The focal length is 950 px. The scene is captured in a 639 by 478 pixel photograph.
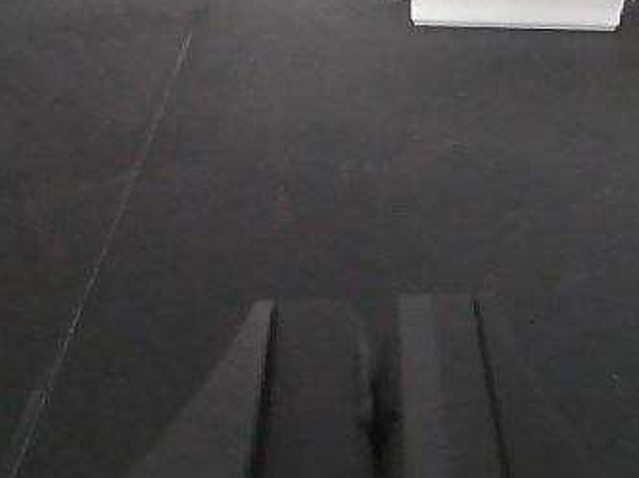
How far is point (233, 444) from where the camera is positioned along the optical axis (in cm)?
8.5

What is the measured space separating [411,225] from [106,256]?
129mm

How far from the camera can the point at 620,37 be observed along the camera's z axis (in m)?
0.570

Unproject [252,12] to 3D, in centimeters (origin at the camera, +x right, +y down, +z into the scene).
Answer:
(-4.3, -14.5, 59.8)

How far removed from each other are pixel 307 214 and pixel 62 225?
0.105m

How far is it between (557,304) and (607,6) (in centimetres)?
27.1

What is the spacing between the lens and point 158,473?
0.081 meters

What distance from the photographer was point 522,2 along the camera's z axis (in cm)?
56.7

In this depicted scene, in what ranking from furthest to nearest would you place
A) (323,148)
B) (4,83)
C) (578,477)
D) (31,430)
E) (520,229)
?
(4,83) > (323,148) > (520,229) > (31,430) > (578,477)

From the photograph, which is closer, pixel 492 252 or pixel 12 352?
pixel 12 352

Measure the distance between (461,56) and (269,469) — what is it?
1.589 feet

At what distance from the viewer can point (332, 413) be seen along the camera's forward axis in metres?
0.095

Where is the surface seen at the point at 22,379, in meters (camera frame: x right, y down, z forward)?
(-0.102, 0.048, 0.344)

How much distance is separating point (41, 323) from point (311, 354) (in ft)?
0.924

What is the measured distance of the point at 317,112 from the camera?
49.5 cm

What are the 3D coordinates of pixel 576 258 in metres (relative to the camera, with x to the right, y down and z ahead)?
(0.108, 0.008, 0.395)

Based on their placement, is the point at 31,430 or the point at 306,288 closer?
the point at 31,430

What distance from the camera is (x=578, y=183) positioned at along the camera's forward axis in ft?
1.443

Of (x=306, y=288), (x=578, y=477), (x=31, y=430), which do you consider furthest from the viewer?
(x=306, y=288)

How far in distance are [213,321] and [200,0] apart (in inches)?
12.23

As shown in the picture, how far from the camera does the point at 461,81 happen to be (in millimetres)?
521

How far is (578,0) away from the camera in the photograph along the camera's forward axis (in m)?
0.564
